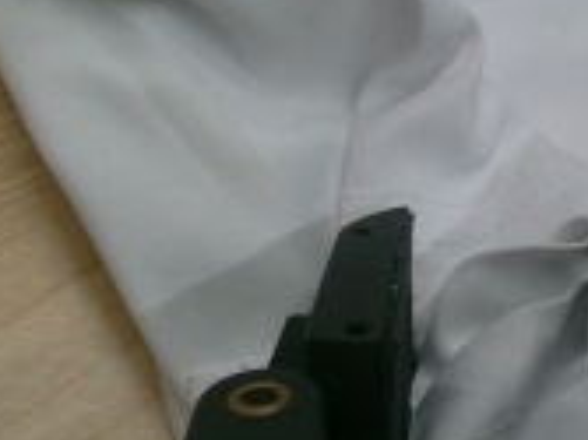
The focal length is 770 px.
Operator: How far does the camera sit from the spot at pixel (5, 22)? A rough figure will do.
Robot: 11 centimetres.
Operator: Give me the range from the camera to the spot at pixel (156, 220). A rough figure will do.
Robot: 10 centimetres.
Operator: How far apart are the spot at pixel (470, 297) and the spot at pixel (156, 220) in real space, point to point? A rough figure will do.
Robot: 4 centimetres.
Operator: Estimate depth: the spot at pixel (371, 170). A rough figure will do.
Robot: 11 centimetres.
